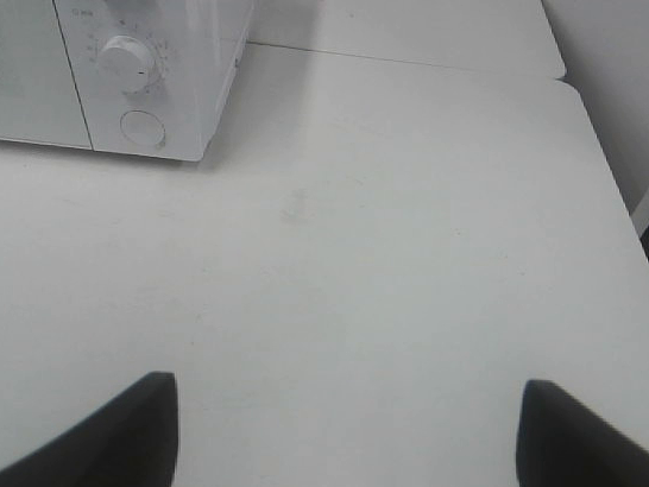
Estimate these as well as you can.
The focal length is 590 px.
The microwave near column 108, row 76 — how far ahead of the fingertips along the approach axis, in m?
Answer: 0.359 m.
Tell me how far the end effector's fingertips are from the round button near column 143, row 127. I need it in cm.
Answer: 42.8 cm.
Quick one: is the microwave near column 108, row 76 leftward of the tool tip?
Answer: Yes.
